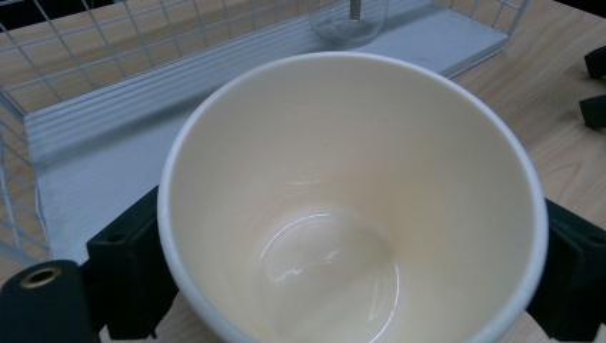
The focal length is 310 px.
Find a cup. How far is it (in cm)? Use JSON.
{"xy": [343, 199], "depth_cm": 13.8}
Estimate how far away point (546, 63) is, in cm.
28.8
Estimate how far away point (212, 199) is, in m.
0.09
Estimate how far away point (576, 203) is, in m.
0.20
